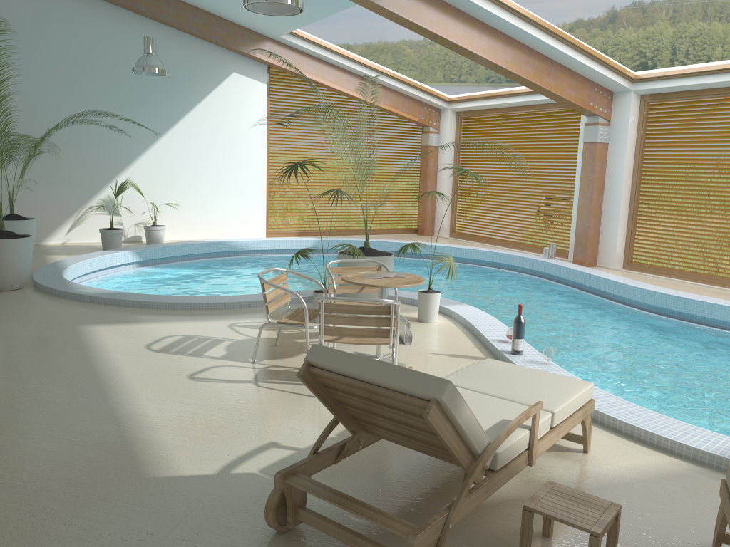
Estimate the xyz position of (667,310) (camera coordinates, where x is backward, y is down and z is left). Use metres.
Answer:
(-8.70, 0.52, -4.17)

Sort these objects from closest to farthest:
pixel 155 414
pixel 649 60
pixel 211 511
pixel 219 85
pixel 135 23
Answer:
pixel 211 511 → pixel 155 414 → pixel 135 23 → pixel 219 85 → pixel 649 60

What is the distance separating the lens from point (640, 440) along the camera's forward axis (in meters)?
3.95

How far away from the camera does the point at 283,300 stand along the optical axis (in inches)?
216

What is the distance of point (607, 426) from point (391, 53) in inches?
703

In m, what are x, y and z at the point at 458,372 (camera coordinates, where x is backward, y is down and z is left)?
(-3.78, 0.59, -0.56)

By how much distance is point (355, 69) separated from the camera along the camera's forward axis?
13.6 meters

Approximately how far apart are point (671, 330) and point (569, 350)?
192 centimetres

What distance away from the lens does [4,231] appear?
25.0 ft

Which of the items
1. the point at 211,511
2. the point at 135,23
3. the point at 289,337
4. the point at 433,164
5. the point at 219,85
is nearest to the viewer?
the point at 211,511

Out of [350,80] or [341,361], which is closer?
[341,361]

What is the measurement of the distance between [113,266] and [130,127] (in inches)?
121

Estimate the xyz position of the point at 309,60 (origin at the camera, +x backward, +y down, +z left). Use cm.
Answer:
(-1334, -449, 117)

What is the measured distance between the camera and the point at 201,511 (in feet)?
9.77

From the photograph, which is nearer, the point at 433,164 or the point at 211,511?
the point at 211,511

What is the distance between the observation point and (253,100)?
520 inches

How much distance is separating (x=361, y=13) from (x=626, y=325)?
50.3ft

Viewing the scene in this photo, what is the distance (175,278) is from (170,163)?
11.0ft

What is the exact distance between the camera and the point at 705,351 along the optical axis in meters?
7.02

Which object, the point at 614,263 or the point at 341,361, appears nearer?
the point at 341,361

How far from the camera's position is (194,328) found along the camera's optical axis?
6.21m

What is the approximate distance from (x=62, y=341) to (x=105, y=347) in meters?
0.47

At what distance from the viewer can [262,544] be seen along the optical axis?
273 cm
